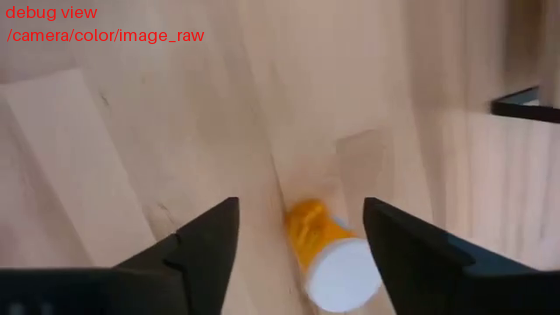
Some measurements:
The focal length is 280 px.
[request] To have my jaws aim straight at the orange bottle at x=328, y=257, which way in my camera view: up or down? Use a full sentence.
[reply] In my own camera frame, to point at the orange bottle at x=328, y=257 I have to go down.
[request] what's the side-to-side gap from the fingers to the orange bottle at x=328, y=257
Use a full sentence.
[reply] To line the gripper up with the orange bottle at x=328, y=257, it needs to move 1.5 centimeters to the right.
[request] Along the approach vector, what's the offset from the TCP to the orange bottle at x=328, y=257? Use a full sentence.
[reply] Measured along the approach axis, the fingertips are short of the orange bottle at x=328, y=257 by 2.4 centimeters.
